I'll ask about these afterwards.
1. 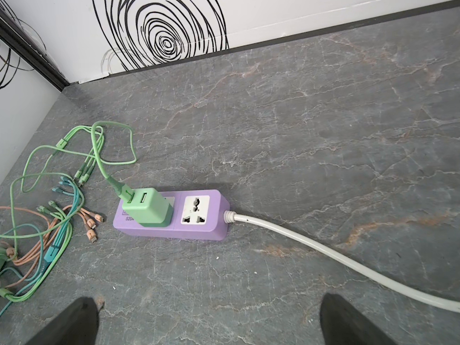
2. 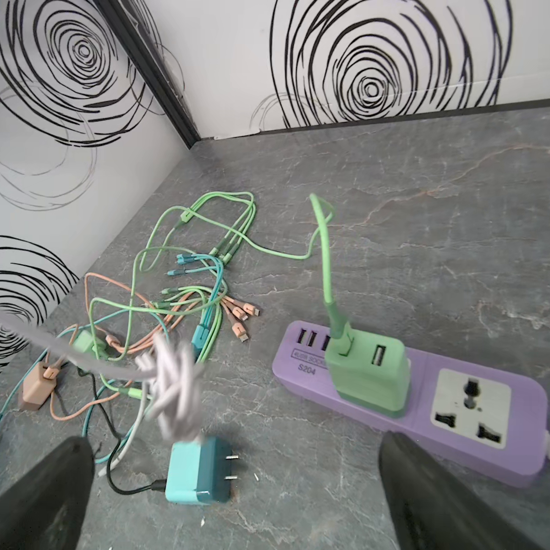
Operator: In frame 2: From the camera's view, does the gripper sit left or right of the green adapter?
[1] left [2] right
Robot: 1
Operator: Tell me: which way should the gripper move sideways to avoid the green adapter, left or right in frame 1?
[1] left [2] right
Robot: 2
